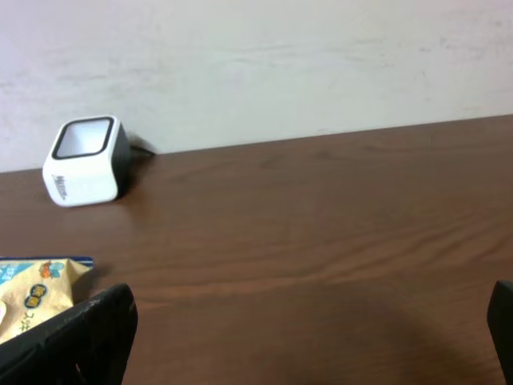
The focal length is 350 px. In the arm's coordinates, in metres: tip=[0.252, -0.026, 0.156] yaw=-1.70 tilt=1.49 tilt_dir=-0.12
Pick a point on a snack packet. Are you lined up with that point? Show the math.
Snack packet: pixel (19, 287)
Where the gripper would land if lowered vertically: below the picture
Gap right in the picture ≈ -0.249 m
Gap up in the picture ≈ 0.137 m
Picture right, in the arm's axes = (cos(yaw), sin(yaw)) = (cos(-1.70), sin(-1.70)) = (-0.129, -0.992)
Picture up, in the arm's axes = (-sin(yaw), cos(yaw)) = (0.992, -0.129)
Move = gap right × picture right + gap up × picture up = -0.249 × (-0.129, -0.992) + 0.137 × (0.992, -0.129) = (0.168, 0.229) m
Goal = tip + move = (0.252, -0.026) + (0.168, 0.229) = (0.420, 0.203) m
Distance to move = √(0.168² + 0.229²) = 0.284 m
Lined up (within 0.02 m)? 0.284 ≥ 0.02, so no
